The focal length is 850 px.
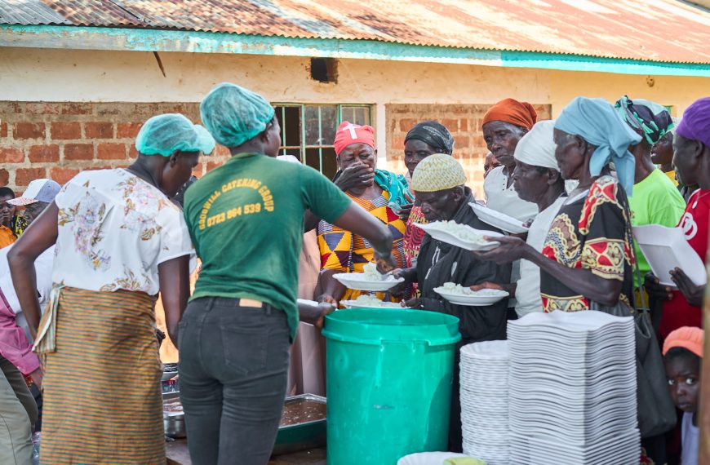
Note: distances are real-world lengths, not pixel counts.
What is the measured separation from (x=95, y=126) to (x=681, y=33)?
30.9 feet

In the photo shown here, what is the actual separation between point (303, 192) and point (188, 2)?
5347 mm

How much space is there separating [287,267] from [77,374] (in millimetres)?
1085

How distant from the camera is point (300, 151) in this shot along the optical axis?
28.5 feet

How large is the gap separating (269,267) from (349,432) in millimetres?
1126

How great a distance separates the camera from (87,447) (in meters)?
3.50

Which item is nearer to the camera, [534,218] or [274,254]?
[274,254]

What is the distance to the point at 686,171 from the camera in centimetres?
393

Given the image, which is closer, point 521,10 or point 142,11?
point 142,11

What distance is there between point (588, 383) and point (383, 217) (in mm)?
2213

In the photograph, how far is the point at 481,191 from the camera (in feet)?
33.1

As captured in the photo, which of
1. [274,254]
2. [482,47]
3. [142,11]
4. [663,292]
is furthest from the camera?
[482,47]

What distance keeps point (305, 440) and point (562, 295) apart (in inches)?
64.8

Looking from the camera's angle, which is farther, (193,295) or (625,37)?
(625,37)

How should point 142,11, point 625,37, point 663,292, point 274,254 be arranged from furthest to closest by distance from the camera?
1. point 625,37
2. point 142,11
3. point 663,292
4. point 274,254

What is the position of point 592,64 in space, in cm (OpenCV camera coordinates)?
(273, -193, 980)

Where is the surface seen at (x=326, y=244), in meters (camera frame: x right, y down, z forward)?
(-0.17, 0.07, 5.08)

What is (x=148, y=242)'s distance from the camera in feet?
11.5

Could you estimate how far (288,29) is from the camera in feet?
25.0

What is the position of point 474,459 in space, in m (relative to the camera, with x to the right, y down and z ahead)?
(0.49, 0.94, 3.51)

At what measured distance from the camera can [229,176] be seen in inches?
123

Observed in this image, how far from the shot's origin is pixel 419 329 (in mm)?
3713

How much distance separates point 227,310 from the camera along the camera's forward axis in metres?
3.04
